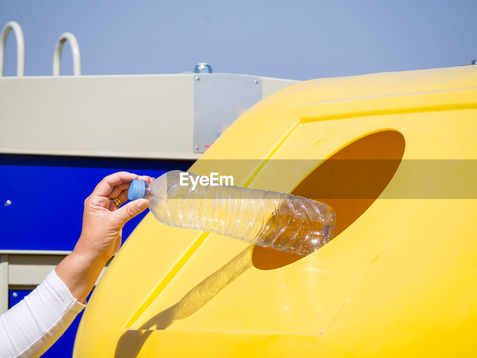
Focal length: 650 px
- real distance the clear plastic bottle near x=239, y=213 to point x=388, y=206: 0.250 metres
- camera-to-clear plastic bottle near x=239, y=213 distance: 1.022 metres
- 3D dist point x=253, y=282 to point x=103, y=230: 0.228 metres
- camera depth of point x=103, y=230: 0.940 metres
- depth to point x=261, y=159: 1.093 metres
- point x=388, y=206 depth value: 0.872 metres
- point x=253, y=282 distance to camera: 0.922 metres
